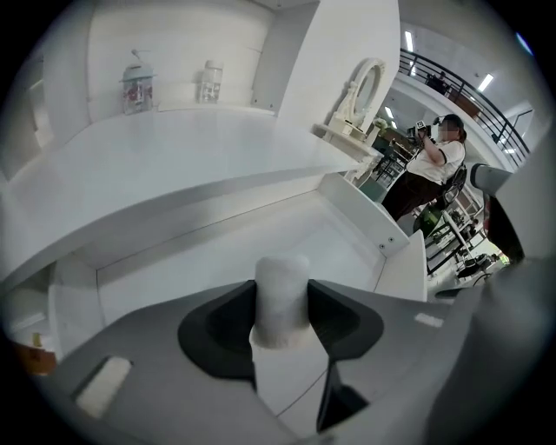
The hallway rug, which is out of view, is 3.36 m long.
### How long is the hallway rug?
3.36 m

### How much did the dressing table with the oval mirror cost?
Can't tell from the photo

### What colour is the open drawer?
White

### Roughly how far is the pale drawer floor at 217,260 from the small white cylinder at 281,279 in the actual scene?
About 5.3 in.

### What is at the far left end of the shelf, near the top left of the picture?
It is a clear pump bottle with a patterned lower part.

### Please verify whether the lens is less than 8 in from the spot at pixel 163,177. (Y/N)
Y.

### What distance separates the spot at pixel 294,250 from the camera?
About 9.2 in.

